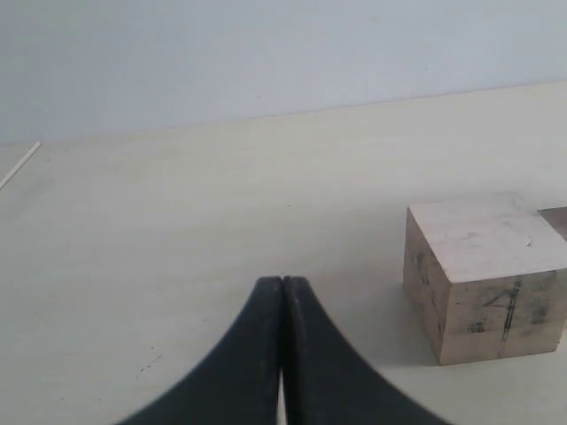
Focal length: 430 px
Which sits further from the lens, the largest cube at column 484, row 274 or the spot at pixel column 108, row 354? The spot at pixel column 108, row 354.
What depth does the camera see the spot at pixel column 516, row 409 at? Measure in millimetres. 257 mm.
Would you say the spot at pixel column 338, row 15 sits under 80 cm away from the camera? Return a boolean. True
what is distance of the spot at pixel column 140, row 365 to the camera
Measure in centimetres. 32.4 cm.
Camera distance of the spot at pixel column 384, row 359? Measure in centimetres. 29.7 cm.
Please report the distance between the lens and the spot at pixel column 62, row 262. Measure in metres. 0.439 m.
